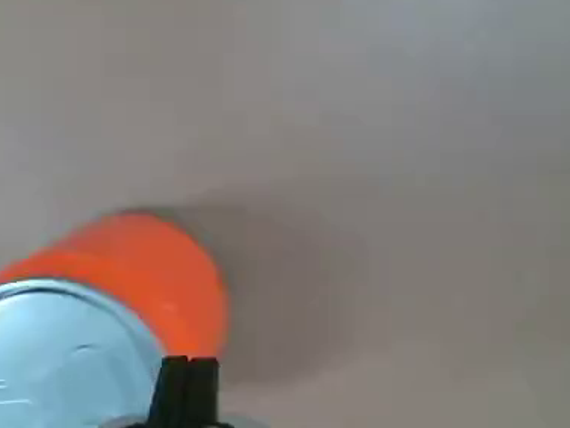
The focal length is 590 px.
the surface at (529,153) depth (cm):
53.2
the surface at (519,61) vs the bin @ (161,274) farther:
surface at (519,61)
the surface at (65,403) z distance from camera (cm):
34.8
nearer to lens (the surface at (183,313) / the surface at (566,43)):
surface at (183,313)
the surface at (433,368) depth (from camera) (cm):
56.3
camera range to the surface at (469,186) (cm):
53.7
